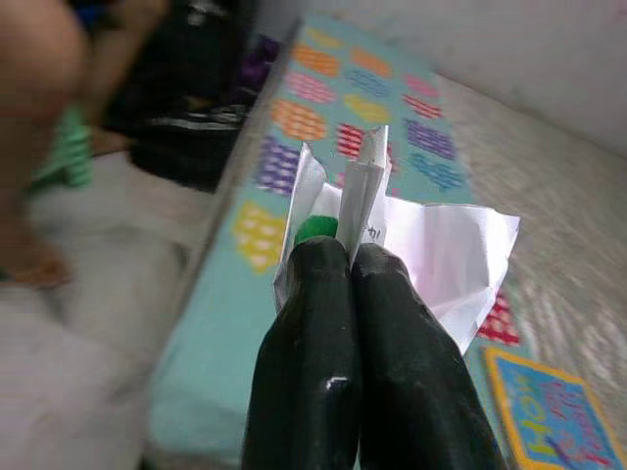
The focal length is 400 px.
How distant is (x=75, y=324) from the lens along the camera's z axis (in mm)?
856

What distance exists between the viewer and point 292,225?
13.6cm

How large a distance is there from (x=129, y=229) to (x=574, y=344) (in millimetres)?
999

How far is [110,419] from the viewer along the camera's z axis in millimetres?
804

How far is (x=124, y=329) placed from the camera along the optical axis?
87.9cm

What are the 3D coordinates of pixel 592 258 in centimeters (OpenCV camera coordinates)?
(62.1, 5.2, 89.2)

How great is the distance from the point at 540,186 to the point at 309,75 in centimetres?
68.8

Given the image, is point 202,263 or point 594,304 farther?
point 594,304

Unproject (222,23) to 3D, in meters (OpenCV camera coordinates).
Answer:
(-0.249, -0.567, 1.053)

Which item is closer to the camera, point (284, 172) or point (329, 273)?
point (329, 273)

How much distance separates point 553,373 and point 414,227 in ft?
1.906

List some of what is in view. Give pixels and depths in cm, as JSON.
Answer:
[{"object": "crumpled white paper scrap", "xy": [431, 249], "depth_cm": 13.1}]

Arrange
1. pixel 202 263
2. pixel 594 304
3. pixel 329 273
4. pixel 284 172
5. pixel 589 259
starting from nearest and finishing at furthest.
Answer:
1. pixel 329 273
2. pixel 202 263
3. pixel 284 172
4. pixel 594 304
5. pixel 589 259

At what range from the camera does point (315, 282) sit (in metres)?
0.073

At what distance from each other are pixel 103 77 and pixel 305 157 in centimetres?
95.0

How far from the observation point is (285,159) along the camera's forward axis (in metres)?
0.687

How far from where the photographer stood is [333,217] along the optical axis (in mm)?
136

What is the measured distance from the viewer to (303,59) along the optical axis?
101.5 centimetres
